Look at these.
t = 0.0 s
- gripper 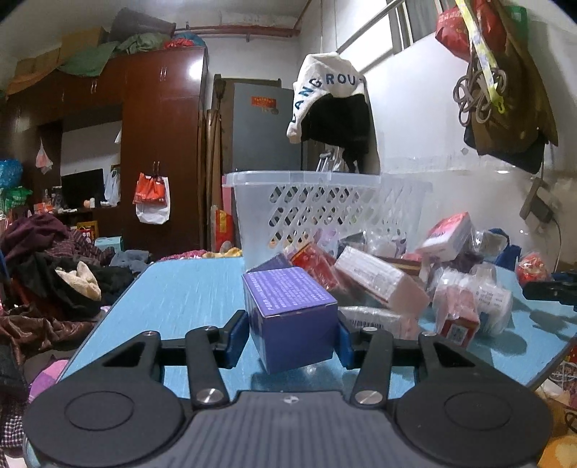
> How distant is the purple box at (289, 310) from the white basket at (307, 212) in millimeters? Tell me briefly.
About 203 millimeters apart.
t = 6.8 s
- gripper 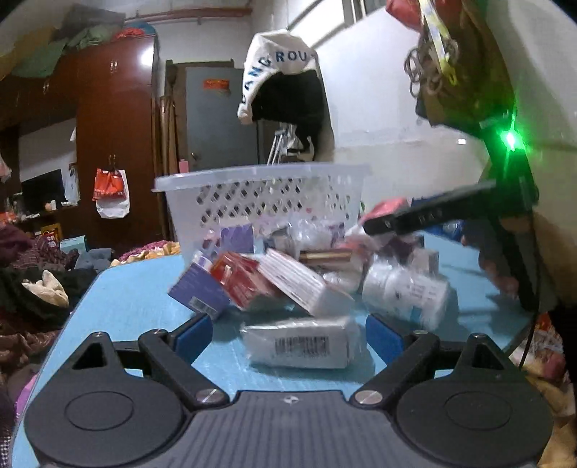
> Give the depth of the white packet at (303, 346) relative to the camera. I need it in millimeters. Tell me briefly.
Looks like 156 millimeters.
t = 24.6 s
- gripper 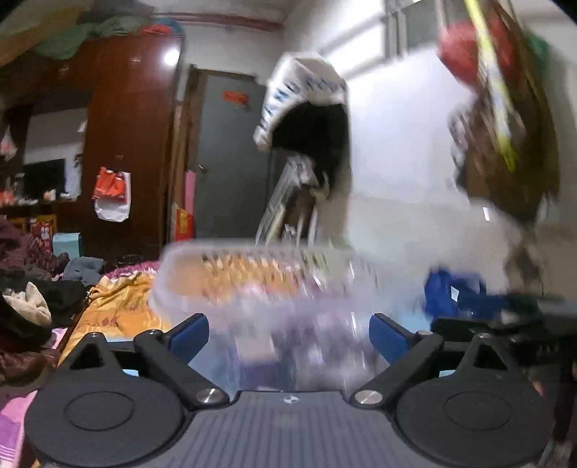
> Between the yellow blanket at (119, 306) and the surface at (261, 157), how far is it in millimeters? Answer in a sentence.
I get 2192 millimeters.
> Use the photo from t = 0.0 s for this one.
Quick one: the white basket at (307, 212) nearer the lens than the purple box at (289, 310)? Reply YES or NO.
NO
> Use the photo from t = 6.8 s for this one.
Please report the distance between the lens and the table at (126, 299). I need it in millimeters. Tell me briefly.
275 millimeters from the camera.
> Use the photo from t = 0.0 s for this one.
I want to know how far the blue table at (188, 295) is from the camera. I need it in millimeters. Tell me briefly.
278 millimeters or so.
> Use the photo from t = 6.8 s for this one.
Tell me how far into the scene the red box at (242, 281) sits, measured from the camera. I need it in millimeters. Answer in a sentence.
It's 203 millimeters away.
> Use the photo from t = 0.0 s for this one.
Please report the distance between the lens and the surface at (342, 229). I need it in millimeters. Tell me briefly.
Around 320 millimeters.
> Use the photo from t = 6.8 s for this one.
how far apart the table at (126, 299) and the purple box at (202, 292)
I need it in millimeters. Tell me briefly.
Roughly 133 millimeters.
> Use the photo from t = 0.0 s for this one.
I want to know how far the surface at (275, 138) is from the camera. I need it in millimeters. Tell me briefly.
Looks like 2668 millimeters.
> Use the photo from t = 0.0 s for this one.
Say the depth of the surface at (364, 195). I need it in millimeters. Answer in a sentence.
It's 310 millimeters away.
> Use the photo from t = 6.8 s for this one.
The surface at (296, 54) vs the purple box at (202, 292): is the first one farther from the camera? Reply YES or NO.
YES
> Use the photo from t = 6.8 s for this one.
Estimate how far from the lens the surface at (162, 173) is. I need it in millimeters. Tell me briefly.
Approximately 2354 millimeters.
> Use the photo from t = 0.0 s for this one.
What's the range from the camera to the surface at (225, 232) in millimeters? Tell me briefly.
Approximately 2652 millimeters.
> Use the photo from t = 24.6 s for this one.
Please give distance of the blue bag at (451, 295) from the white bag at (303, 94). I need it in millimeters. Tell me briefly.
approx 1152 millimeters
